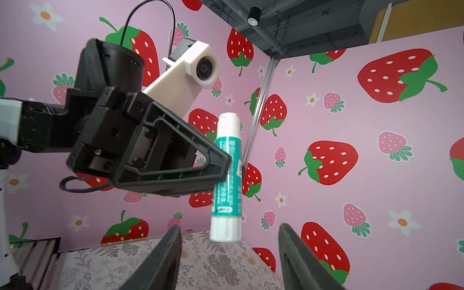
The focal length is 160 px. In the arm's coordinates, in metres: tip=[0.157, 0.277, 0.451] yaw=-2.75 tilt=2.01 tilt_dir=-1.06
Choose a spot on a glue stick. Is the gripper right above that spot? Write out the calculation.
Glue stick: at (226, 198)
Spot straight below the gripper: (229, 235)
Offset right in the image ≈ -0.007 m
Offset up in the image ≈ 0.005 m
Image right, in the arm's axes = (cos(yaw), sin(yaw)) = (cos(-2.75), sin(-2.75)) = (-0.924, -0.382)
Image up, in the arm's axes = (-sin(yaw), cos(yaw)) = (0.382, -0.924)
Move = offset right · image right + offset up · image up = -0.007 · (-0.924, -0.382) + 0.005 · (0.382, -0.924) = (0.008, -0.002) m
New position = tip + move = (0.157, 0.277) + (0.008, -0.002) = (0.165, 0.275) m
Distance to move = √(0.008² + (-0.002)²) = 0.008 m
Lined up (within 0.02 m)? 0.008 < 0.02, so yes
